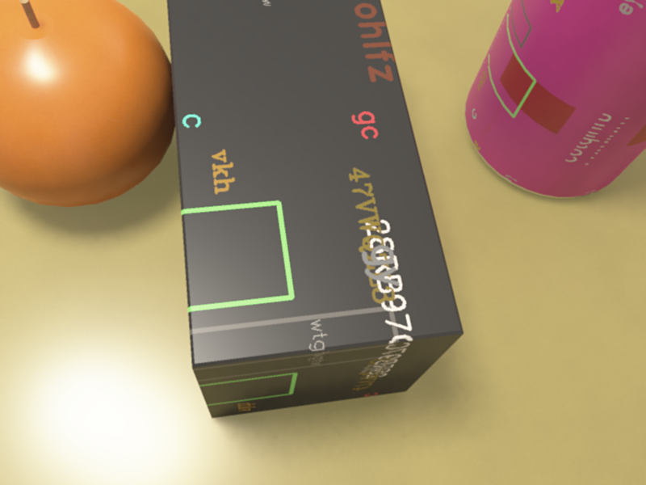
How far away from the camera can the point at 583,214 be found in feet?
0.876

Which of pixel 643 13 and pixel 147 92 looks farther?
pixel 147 92

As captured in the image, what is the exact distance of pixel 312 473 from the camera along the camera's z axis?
8.43 inches

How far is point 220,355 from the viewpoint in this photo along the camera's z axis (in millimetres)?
155

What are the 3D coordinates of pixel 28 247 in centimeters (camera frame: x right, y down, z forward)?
(-11.0, 0.2, 23.9)

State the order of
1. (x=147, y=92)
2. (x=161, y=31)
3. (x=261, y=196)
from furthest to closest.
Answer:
(x=161, y=31), (x=147, y=92), (x=261, y=196)

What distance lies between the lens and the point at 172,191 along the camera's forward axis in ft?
0.833

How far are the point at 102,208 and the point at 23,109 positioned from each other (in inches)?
2.52

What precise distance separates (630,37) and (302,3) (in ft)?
0.327

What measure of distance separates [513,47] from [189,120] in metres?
0.119

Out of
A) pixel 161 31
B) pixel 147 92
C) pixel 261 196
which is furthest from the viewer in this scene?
pixel 161 31

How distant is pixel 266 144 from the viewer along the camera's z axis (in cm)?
18.1

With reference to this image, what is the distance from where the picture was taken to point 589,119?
0.716ft

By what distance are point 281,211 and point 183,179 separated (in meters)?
0.028

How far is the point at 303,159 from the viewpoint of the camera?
180mm

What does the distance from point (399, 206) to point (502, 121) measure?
0.302 feet

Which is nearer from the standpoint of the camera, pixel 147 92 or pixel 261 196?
pixel 261 196

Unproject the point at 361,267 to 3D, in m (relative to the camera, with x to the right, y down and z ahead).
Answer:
(0.010, 0.007, 0.168)

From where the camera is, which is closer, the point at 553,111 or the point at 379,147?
the point at 379,147

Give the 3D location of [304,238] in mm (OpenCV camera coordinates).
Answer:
(-5, -1, 170)

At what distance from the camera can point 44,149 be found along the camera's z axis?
195 mm

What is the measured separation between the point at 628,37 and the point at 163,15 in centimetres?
19.9

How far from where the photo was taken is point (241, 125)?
0.183 metres
